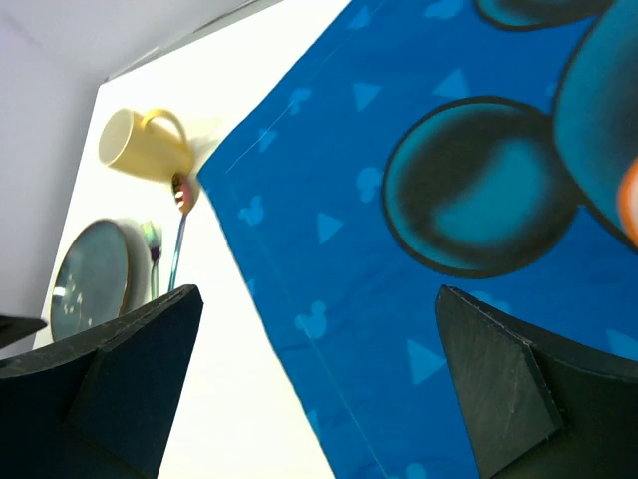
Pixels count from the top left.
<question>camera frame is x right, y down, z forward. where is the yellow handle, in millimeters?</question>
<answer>(-191, -152, 472)</answer>
